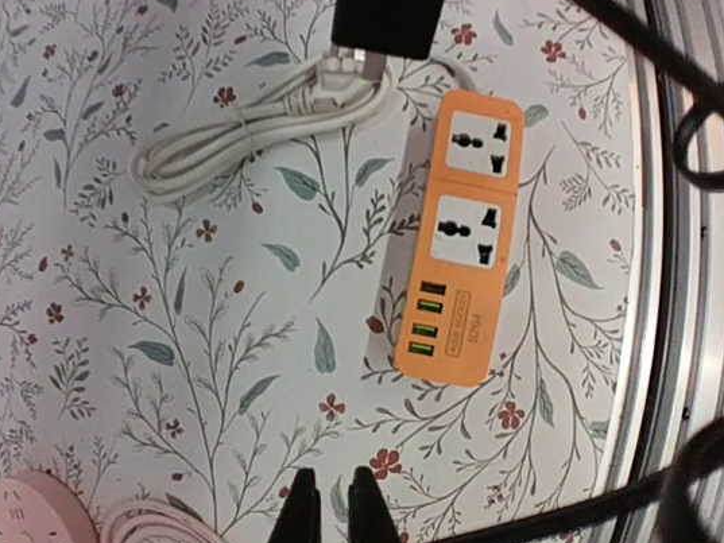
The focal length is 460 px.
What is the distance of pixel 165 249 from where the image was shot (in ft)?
0.910

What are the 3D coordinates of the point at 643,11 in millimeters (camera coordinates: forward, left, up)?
(272, -223, 197)

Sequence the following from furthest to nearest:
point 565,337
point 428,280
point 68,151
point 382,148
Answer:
point 68,151 → point 382,148 → point 565,337 → point 428,280

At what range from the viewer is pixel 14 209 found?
0.293m

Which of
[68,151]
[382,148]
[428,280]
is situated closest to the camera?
[428,280]

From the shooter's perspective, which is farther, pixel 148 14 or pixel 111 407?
pixel 148 14

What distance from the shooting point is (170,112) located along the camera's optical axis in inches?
11.37

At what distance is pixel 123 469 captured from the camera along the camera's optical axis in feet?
0.864

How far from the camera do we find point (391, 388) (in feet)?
0.844

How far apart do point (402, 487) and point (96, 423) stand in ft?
0.680

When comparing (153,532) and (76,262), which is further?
(76,262)

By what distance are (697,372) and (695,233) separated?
90 mm

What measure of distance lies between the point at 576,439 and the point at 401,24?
0.246 metres

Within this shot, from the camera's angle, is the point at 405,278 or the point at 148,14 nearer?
the point at 405,278

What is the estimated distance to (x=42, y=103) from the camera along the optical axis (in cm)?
30.3

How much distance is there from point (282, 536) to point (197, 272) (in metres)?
0.219

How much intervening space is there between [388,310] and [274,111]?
0.441 feet

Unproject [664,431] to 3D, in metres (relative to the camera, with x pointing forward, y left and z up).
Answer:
(0.241, -0.194, -0.104)

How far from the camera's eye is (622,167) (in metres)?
0.260

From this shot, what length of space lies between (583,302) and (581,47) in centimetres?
17.5

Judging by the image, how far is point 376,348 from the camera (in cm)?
26.0

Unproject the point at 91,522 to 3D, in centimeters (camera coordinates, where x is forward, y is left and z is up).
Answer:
(26.0, 19.2, -18.5)

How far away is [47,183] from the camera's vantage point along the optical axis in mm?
293
